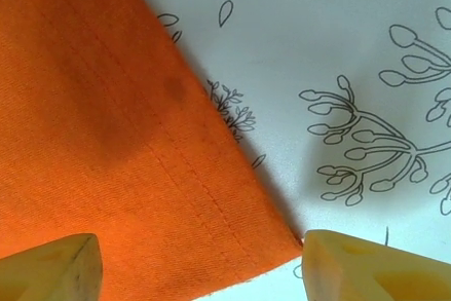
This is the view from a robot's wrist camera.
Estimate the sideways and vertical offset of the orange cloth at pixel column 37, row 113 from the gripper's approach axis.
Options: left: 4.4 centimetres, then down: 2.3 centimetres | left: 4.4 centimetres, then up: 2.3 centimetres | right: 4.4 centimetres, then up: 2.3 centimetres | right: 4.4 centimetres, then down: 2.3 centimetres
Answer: left: 4.4 centimetres, then up: 2.3 centimetres
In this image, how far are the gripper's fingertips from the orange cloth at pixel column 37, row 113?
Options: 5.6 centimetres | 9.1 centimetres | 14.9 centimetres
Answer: 5.6 centimetres
